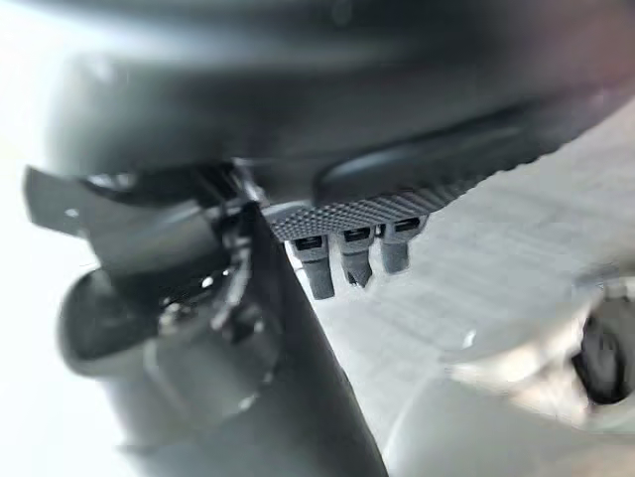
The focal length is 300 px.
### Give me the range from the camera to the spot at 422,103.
5 cm.

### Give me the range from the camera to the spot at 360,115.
5 cm.

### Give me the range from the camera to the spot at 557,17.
4 cm.

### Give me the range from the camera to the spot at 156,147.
5 cm.

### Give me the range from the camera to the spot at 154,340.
5 cm.

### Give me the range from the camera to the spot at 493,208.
54 cm.

